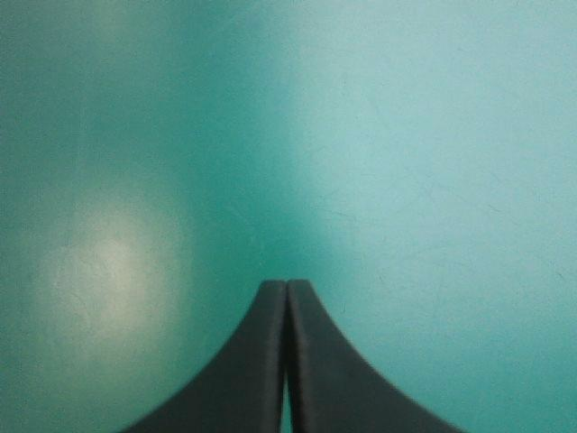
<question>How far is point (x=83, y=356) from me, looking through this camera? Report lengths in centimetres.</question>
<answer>The range from the camera to point (x=83, y=356) is 29.1cm.</answer>
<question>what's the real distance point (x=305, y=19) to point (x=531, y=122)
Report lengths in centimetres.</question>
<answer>Measured in 3D, the distance from point (x=305, y=19) to point (x=531, y=122) is 16.1cm.</answer>
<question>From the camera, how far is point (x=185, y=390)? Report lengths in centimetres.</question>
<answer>The range from the camera to point (x=185, y=390) is 7.0cm.</answer>
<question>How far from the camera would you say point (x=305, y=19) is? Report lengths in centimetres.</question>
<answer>Point (x=305, y=19) lies at roughly 29.6cm from the camera.</answer>
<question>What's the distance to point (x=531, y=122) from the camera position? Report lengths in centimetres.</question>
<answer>Looking through the camera, point (x=531, y=122) is about 28.9cm away.</answer>
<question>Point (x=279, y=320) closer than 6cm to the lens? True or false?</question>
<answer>False</answer>
